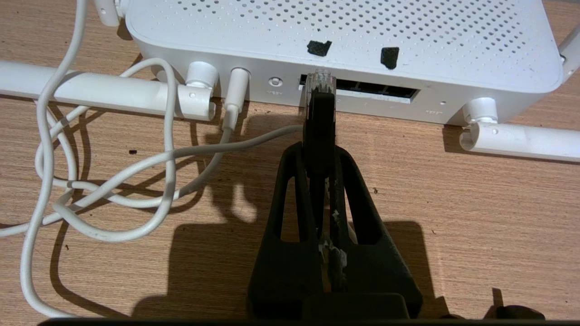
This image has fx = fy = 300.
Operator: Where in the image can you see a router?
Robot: (344, 50)
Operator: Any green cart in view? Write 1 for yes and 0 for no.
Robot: 0
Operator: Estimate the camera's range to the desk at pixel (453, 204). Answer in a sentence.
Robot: The scene depth at the desk at pixel (453, 204) is 14.0 centimeters.
